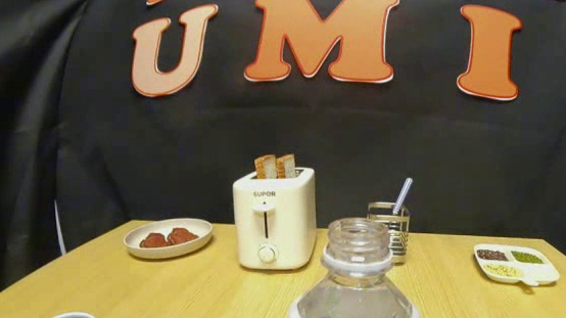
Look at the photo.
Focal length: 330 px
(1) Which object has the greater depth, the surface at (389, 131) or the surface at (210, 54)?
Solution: Looking at the surface at (389, 131) and the surface at (210, 54), the one further back is the surface at (210, 54).
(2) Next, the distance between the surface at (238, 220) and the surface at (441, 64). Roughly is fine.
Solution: A string stretched from the surface at (238, 220) to the surface at (441, 64) would measure 58 centimetres.
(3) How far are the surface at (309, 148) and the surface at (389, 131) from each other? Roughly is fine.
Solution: The segment joining the surface at (309, 148) and the surface at (389, 131) has a length of 19 centimetres.
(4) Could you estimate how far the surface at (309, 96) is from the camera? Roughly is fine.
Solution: The camera is separated from the surface at (309, 96) by 77 centimetres.
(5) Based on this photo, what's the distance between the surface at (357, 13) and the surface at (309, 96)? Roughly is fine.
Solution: In the real scene, the surface at (357, 13) and the surface at (309, 96) are separated by 27 centimetres, point to point.
